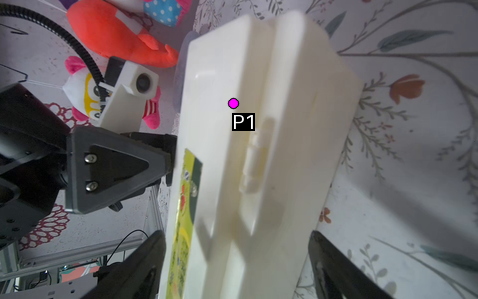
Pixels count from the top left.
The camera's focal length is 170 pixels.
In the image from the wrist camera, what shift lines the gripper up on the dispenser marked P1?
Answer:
Move the gripper 0.002 m left and 0.070 m up.
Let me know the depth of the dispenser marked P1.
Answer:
That's 0.077 m.
